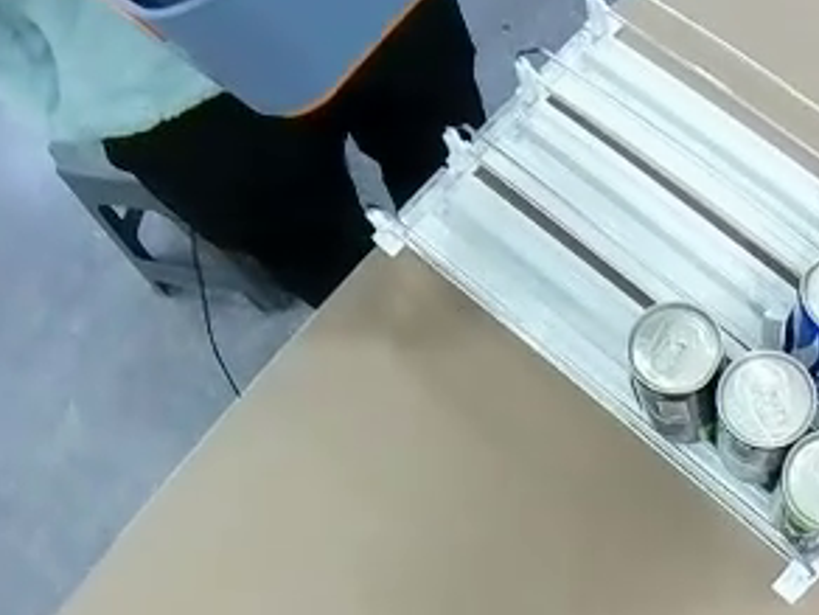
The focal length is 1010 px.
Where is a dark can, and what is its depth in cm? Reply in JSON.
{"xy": [674, 349], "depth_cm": 52.5}
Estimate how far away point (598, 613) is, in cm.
62.5
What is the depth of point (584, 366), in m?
0.653
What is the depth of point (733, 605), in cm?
61.1
